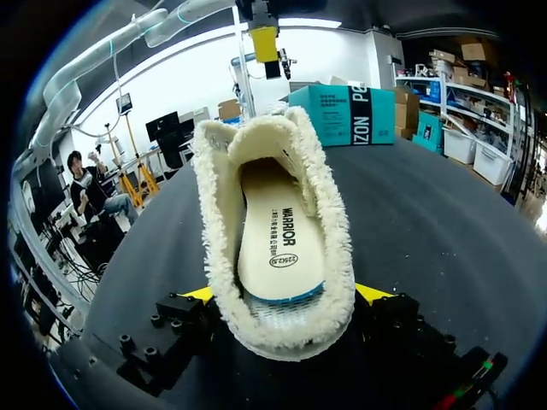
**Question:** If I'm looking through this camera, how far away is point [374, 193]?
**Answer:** 0.199 m

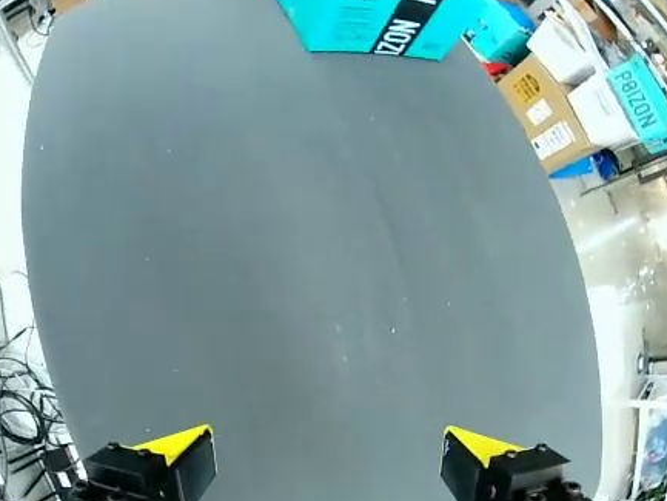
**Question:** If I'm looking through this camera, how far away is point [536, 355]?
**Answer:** 0.344 m

